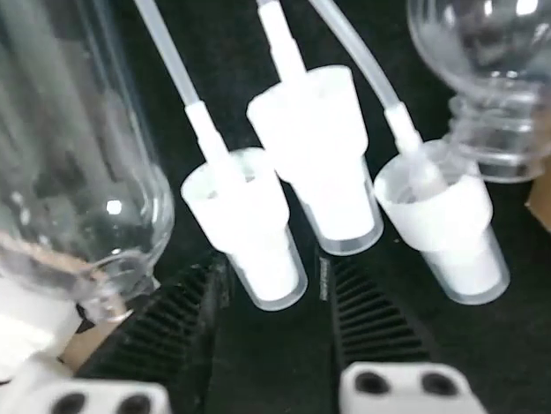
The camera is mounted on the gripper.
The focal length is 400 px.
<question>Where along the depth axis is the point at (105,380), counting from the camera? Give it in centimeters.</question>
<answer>~8.2 cm</answer>
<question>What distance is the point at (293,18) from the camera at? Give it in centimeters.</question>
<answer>~9.4 cm</answer>
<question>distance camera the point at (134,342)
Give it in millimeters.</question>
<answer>~91 mm</answer>
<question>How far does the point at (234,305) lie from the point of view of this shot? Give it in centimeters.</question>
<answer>~14.2 cm</answer>
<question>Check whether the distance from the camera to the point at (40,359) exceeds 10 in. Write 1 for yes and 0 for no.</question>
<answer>0</answer>
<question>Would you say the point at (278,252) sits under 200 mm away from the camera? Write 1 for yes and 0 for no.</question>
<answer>1</answer>
